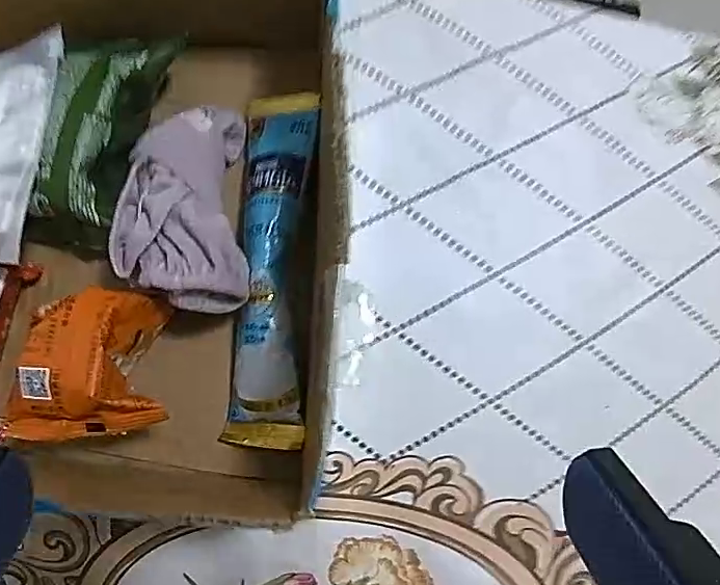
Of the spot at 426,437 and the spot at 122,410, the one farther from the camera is the spot at 426,437.
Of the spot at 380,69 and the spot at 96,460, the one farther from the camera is the spot at 380,69.
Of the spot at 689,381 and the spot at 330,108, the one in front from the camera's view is the spot at 330,108.
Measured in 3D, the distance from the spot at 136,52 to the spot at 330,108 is 12.5 centimeters.
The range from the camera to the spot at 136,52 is 29.2 centimeters.
